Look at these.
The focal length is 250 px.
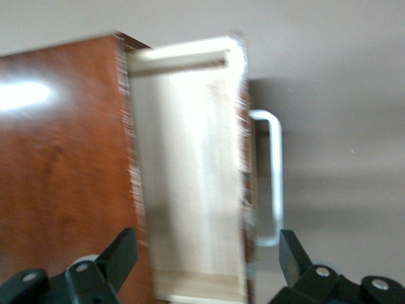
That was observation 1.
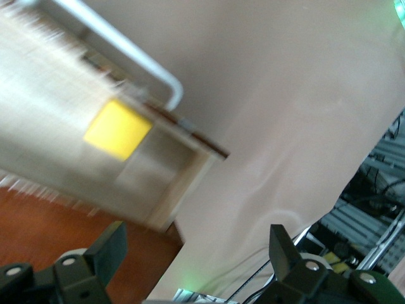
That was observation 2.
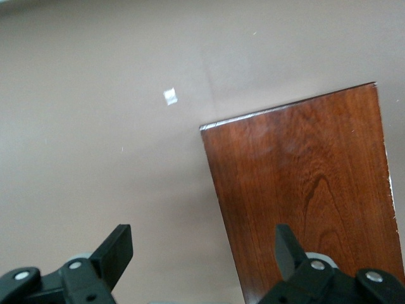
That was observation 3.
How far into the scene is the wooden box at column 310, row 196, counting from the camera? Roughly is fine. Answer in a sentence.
In this image, the depth of the wooden box at column 310, row 196 is roughly 37 cm.
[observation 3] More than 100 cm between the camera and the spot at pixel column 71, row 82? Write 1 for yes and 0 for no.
0
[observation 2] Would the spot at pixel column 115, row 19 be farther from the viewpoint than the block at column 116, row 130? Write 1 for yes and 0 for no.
1
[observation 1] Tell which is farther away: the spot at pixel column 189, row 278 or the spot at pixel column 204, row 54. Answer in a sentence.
Of the two, the spot at pixel column 189, row 278 and the spot at pixel column 204, row 54, the farther is the spot at pixel column 189, row 278.
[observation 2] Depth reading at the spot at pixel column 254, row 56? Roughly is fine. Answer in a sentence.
The distance between the lens and the spot at pixel column 254, row 56 is 47 cm.
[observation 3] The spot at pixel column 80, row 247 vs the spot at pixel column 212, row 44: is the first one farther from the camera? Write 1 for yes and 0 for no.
1
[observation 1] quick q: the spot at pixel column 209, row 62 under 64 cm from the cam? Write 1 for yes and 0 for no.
1
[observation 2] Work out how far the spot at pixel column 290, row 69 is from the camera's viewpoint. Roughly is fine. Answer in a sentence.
From the look of it, the spot at pixel column 290, row 69 is 51 cm from the camera.
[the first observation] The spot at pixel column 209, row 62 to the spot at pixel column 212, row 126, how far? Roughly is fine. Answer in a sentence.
The distance from the spot at pixel column 209, row 62 to the spot at pixel column 212, row 126 is 8 cm.
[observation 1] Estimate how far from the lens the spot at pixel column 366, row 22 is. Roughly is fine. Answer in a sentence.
From the lens, the spot at pixel column 366, row 22 is about 36 cm away.
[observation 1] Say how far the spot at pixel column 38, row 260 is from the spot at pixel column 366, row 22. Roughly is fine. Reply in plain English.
Straight-line distance, the spot at pixel column 38, row 260 to the spot at pixel column 366, row 22: 58 cm.
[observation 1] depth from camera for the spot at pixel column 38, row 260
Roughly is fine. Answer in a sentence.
Along the camera's viewing axis, the spot at pixel column 38, row 260 is 33 cm out.
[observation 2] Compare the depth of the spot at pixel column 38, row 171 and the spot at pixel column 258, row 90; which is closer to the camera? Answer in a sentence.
Of the two, the spot at pixel column 38, row 171 and the spot at pixel column 258, row 90, the one nearest the camera is the spot at pixel column 38, row 171.
